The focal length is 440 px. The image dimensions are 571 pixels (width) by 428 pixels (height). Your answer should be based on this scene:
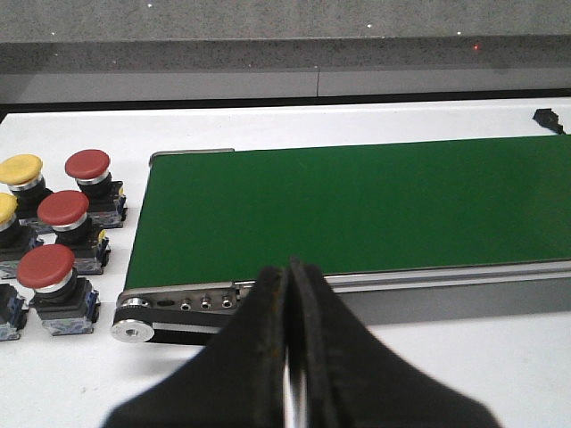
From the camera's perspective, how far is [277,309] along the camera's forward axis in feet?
0.294

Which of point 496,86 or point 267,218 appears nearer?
point 267,218

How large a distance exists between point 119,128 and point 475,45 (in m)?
0.458

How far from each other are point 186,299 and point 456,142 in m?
0.291

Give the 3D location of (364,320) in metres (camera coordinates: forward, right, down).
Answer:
(0.364, 0.065, 0.105)

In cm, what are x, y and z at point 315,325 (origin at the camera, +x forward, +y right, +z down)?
(8.1, 0.5, 2.4)

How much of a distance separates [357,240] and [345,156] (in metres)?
0.103

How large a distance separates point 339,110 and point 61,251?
1.290ft

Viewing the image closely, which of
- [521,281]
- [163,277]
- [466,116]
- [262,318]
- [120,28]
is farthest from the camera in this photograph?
[466,116]

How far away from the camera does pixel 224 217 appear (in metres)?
0.354

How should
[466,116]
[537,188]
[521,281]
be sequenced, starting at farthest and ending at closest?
[466,116] > [537,188] > [521,281]

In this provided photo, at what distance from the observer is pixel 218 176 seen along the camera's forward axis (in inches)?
15.32

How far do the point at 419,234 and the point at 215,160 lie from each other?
19.2 centimetres

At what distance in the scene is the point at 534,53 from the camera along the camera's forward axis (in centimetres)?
56.2

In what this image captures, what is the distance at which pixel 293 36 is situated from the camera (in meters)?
0.535

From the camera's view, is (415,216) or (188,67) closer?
(415,216)

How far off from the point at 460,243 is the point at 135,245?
0.811 feet

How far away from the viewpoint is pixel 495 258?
325 millimetres

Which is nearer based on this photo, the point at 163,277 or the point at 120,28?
the point at 163,277

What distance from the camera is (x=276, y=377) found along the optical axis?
69 millimetres

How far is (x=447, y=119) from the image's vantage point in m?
0.576

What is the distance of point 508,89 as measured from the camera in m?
0.615

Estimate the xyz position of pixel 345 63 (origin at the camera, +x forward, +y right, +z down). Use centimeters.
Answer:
(55.9, 7.6, -16.6)
